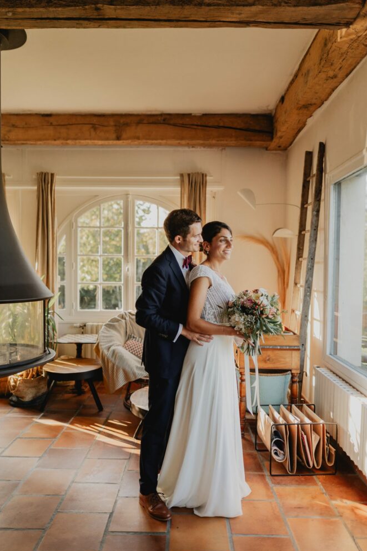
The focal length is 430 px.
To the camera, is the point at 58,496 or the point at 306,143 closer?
the point at 58,496

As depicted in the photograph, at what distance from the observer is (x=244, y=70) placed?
380cm

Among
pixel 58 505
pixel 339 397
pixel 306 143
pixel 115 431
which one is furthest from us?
pixel 306 143

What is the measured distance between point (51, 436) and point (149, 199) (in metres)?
3.13

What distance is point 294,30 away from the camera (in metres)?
3.09

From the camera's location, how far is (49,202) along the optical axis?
5.41m

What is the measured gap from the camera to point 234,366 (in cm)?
261

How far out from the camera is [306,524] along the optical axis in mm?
2437

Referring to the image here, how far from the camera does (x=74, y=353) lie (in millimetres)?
5642

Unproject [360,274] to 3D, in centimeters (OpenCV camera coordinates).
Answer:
(134, -1, 323)

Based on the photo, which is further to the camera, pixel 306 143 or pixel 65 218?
pixel 65 218

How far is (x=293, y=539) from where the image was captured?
7.54 feet

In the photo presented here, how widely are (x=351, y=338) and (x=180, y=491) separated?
5.85ft

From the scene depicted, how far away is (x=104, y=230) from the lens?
569cm

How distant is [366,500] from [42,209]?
15.1 feet

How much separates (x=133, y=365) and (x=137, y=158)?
2.67 metres

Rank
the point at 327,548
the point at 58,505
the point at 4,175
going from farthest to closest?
1. the point at 4,175
2. the point at 58,505
3. the point at 327,548

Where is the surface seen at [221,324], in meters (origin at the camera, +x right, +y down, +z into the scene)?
(0.23, 0.29, 2.52)

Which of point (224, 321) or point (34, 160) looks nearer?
point (224, 321)

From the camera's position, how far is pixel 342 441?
3026 mm

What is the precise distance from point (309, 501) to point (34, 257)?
4.30 metres

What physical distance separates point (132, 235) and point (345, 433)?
3.62 metres

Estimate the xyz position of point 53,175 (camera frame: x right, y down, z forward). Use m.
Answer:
(-1.65, -1.27, 5.42)
